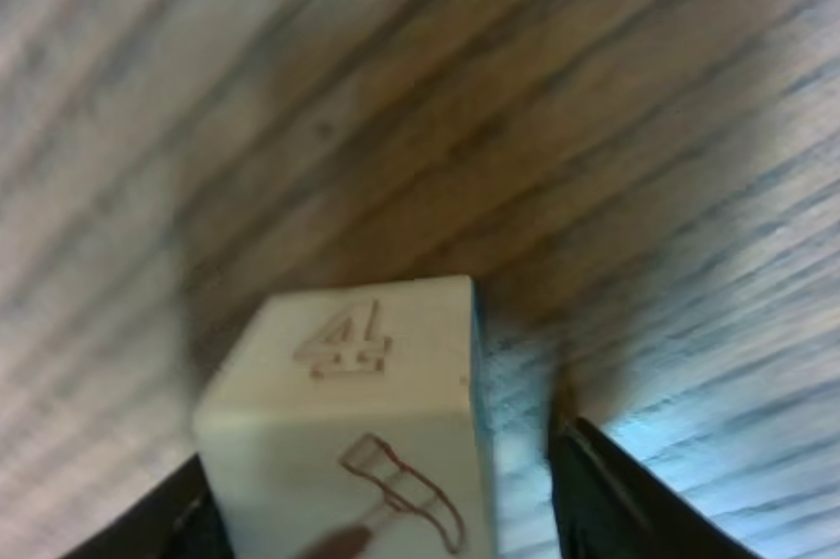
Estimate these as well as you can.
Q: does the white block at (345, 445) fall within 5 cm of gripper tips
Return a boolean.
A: true
